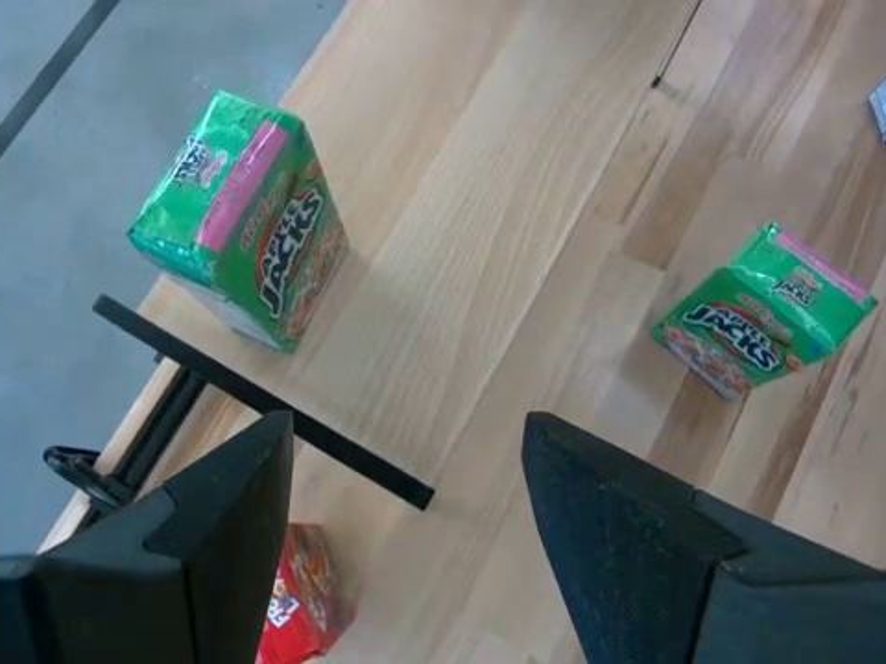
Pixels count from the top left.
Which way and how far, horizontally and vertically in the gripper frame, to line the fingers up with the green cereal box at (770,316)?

right 8.7 in; down 1.9 in

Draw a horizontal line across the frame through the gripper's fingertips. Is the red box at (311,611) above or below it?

below

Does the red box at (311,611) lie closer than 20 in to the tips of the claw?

yes

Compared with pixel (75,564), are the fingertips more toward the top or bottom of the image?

top

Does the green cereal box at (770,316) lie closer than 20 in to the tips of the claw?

yes

